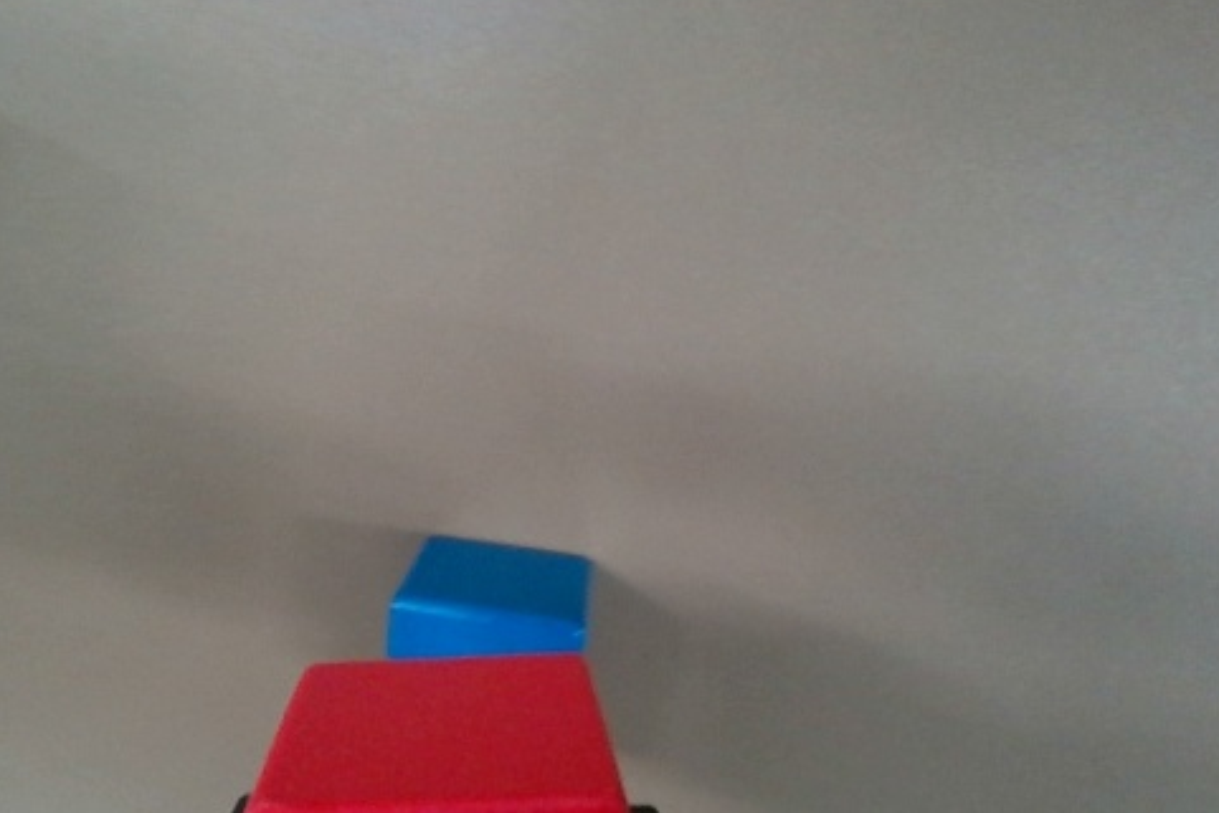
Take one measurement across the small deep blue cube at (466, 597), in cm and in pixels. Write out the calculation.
Actual size: about 5.0 cm
Edge pixels: (396, 597), (586, 597)
Size in pixels = 586 - 396 = 190 px
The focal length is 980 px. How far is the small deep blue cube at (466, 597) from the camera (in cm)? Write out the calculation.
Depth = focal length * actual size / size in pixels = 980 * 5.0 / 190 = 25.8 cm
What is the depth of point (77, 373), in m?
0.285
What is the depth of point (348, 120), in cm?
25.6
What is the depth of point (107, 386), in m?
0.285
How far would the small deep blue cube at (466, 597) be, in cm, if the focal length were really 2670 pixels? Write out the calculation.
Depth = focal length * actual size / size in pixels = 2670 * 5.0 / 190 = 70.3 cm
